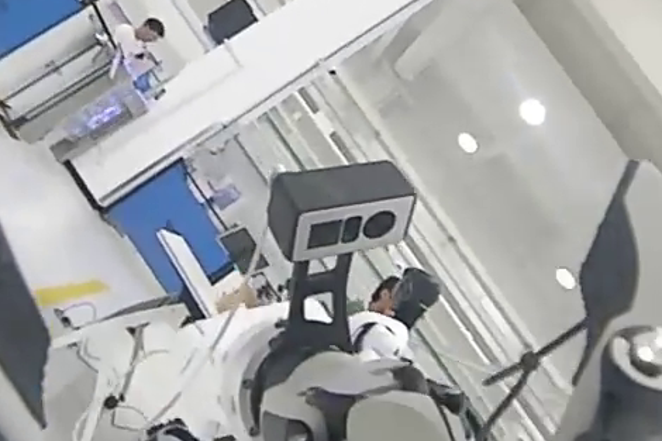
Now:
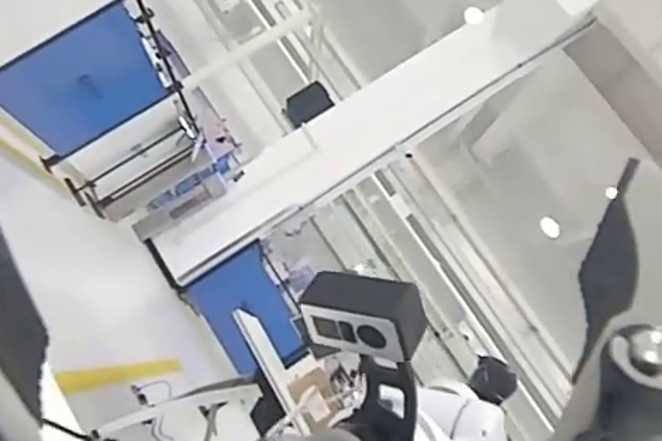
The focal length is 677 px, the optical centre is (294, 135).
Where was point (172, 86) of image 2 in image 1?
[86, 0]
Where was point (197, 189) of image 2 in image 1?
[117, 108]
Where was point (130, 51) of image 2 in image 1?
out of view
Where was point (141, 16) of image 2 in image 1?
out of view
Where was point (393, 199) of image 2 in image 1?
[317, 116]
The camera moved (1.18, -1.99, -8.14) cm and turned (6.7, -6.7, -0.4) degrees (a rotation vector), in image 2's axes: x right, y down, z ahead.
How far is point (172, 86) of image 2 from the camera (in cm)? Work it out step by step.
Same point in image 1: (86, 0)
Lens distortion: small
Without the rotation = (86, 0) rotated by (-6.7, 6.7, 0.4) degrees = (173, 82)
Parallax in y = 82 - 86 = -4 px, too small to triangulate
Estimated depth ~ 455.1 cm
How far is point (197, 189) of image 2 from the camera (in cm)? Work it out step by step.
Same point in image 1: (117, 108)
Lens distortion: small
Without the rotation = (117, 108) rotated by (-6.7, 6.7, 0.4) degrees = (199, 186)
Parallax in y = 186 - 189 = -3 px, too small to triangulate
Estimated depth ~ 517.5 cm
